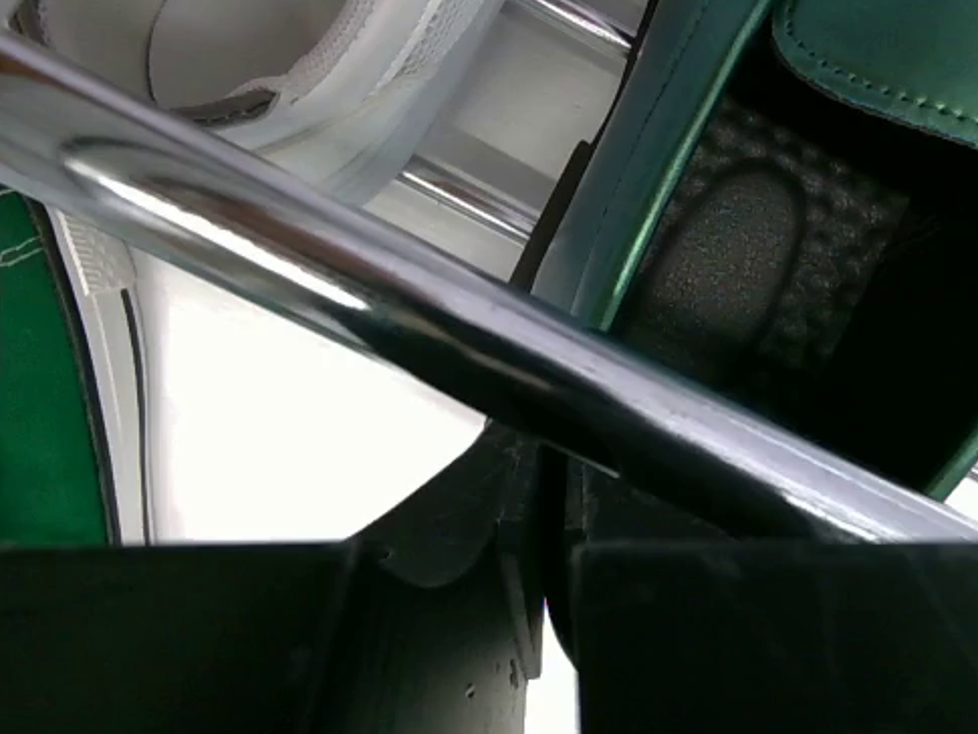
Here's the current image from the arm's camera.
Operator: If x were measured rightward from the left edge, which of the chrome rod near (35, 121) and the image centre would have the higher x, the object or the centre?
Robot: the centre
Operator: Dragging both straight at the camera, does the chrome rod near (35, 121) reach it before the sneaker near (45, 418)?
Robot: yes
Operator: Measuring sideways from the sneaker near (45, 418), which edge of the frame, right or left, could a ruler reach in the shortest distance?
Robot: left
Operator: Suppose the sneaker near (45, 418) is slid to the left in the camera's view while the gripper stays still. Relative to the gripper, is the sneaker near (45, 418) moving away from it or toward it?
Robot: away from it
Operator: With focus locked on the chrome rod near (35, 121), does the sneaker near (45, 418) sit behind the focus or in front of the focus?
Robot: behind the focus
